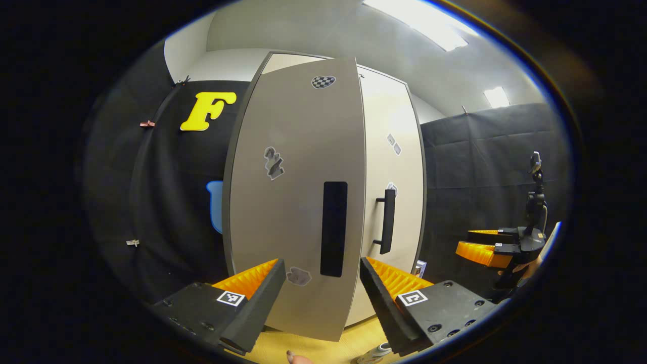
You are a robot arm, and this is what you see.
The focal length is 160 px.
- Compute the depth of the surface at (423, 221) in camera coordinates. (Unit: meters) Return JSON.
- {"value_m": 0.392}
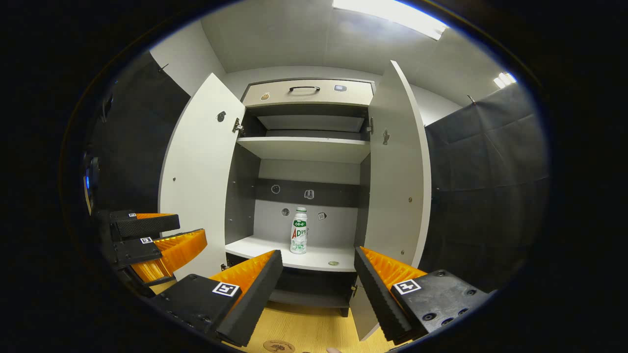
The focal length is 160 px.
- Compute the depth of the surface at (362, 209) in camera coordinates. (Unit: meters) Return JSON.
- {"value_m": 0.574}
